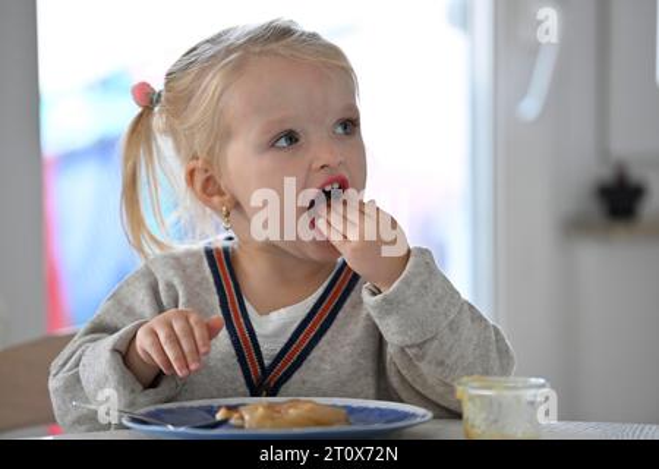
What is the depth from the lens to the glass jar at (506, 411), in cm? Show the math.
Edge pixels: (460, 406), (557, 406)
Physical size across the line of sight ≈ 5.8 cm
Size in pixels = 557 − 460 = 97 px
Focal length ≈ 1930 px
Distance = focal length × physical size / size in pixels = 1930 × 5.8 / 97 = 115.4 cm
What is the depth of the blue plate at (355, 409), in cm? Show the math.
Edge pixels: (122, 420), (433, 417)
Physical size across the line of sight ≈ 19.6 cm
Size in pixels = √((433 − 122)² + (420 − 417)²) = 311 px
Distance = focal length × physical size / size in pixels = 1930 × 19.6 / 311 = 121.6 cm
